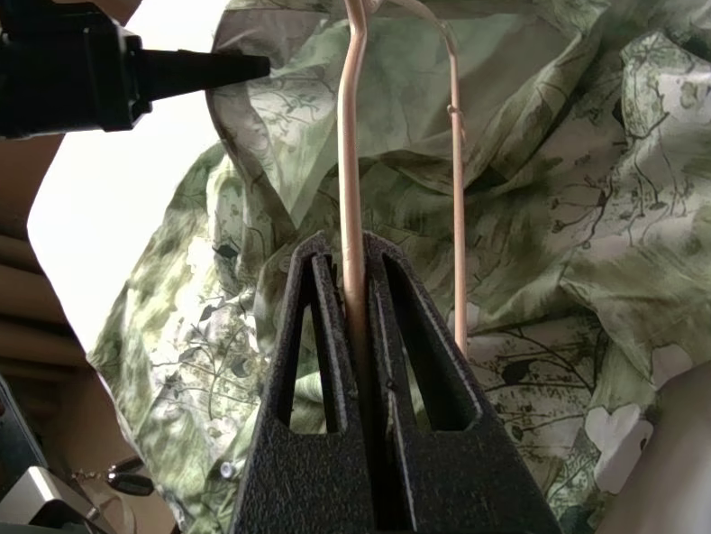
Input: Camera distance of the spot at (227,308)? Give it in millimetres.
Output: 513 millimetres.
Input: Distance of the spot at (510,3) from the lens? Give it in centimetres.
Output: 38.5 centimetres.
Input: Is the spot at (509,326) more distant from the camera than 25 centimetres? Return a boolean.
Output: True
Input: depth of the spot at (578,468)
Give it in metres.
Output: 0.331 metres.
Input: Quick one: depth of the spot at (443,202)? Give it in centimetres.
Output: 41.1 centimetres.
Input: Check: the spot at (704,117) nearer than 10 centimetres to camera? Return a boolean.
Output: False
